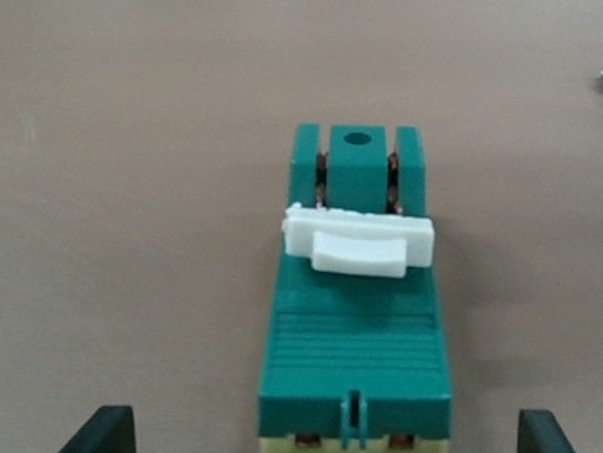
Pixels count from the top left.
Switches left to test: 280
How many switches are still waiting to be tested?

There are 280 switches left to test.

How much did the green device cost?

Can't tell from the photo

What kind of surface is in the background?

A plain, brownish-grey surface

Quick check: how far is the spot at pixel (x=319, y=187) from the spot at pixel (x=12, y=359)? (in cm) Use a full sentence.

The straight-line distance between the spot at pixel (x=319, y=187) and the spot at pixel (x=12, y=359) is 10.1 centimeters.

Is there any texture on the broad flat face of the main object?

Yes, it has a set of raised or grooved lines running across it.

